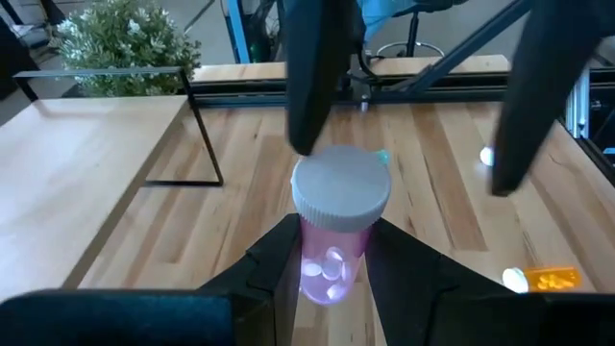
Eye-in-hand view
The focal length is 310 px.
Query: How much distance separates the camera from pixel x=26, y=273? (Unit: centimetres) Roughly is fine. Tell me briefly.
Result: The camera is separated from pixel x=26, y=273 by 20 centimetres.
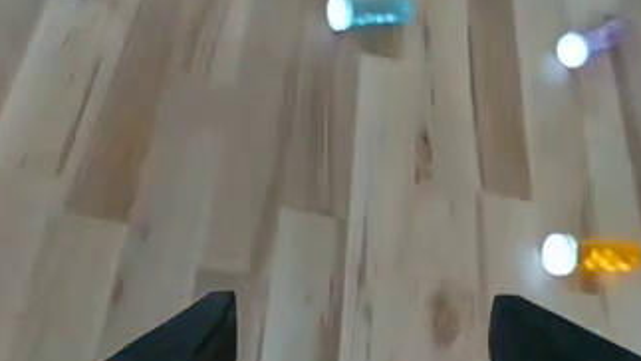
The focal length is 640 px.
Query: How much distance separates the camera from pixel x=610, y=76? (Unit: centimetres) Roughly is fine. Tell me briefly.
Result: The camera is separated from pixel x=610, y=76 by 55 centimetres.
